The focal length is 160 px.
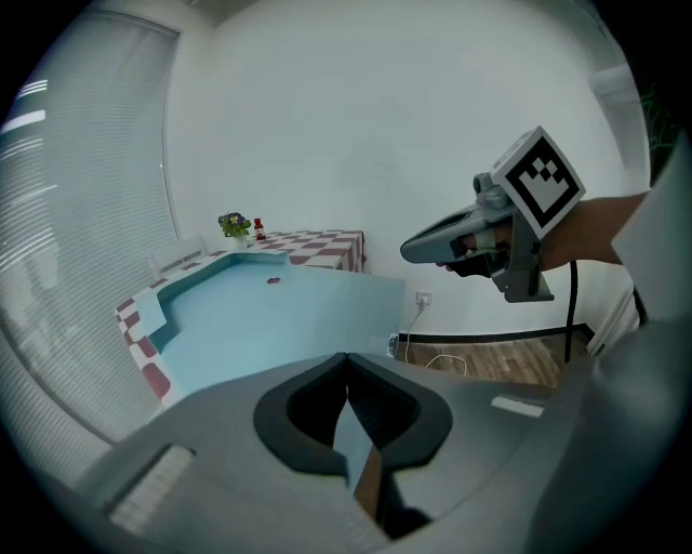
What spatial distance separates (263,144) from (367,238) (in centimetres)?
73.2

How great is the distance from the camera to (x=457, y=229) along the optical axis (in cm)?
12.7

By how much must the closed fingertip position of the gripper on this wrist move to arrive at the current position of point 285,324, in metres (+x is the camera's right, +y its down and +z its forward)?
(-0.088, 0.013, 0.100)

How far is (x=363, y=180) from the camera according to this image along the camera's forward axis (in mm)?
665

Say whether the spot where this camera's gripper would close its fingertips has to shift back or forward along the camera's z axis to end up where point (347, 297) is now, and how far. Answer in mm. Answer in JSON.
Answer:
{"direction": "forward", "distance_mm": 152}

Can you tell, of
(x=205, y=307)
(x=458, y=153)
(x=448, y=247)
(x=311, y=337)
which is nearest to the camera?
(x=448, y=247)

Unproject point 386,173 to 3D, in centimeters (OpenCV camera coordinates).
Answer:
(18.1, -44.5, 63.3)

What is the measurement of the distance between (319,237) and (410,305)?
0.64 metres

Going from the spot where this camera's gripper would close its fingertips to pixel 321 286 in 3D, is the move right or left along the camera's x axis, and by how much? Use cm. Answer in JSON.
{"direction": "left", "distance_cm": 5.1}

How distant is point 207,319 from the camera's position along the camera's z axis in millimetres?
215

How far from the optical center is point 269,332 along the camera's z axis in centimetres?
19.6

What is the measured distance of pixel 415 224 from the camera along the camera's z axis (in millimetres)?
703

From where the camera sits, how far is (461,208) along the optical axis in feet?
2.04

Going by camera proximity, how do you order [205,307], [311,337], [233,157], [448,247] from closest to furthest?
[448,247]
[311,337]
[205,307]
[233,157]

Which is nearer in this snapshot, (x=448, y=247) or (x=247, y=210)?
(x=448, y=247)

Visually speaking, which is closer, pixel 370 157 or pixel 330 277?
pixel 330 277

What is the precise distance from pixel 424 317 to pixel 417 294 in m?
0.18

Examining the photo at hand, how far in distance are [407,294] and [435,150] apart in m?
0.72

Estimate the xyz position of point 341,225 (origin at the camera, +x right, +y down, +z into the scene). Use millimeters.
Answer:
(-19, -245, 779)

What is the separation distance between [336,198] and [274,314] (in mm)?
653

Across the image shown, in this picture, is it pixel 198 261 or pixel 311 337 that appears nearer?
pixel 311 337

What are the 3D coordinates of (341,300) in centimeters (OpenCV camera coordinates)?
(-0.6, 3.9, 25.4)

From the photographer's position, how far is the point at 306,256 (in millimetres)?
454

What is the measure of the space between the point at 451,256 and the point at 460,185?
0.71m

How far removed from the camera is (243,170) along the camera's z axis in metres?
0.72

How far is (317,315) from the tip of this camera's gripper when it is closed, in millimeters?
124

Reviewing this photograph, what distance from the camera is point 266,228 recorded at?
86.1 cm
